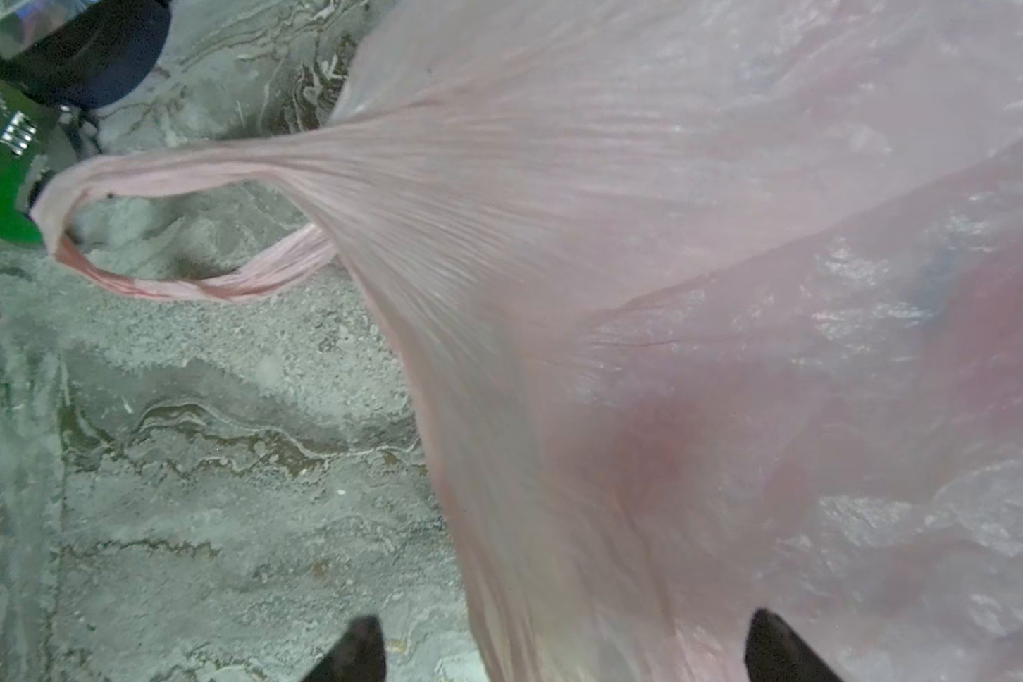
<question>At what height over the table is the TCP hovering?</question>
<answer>7.0 cm</answer>
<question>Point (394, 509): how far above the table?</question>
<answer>0.0 cm</answer>
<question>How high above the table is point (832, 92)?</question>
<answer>5.9 cm</answer>
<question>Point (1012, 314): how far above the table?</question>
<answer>2.7 cm</answer>
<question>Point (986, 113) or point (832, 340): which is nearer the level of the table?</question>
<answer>point (832, 340)</answer>
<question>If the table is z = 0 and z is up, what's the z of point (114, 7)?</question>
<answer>2.0 cm</answer>
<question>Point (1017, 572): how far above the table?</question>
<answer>3.0 cm</answer>
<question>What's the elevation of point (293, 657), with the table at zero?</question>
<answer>0.0 cm</answer>
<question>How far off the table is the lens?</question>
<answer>16.6 cm</answer>
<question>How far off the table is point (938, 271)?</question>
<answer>2.3 cm</answer>
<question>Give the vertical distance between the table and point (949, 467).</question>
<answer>2.7 cm</answer>
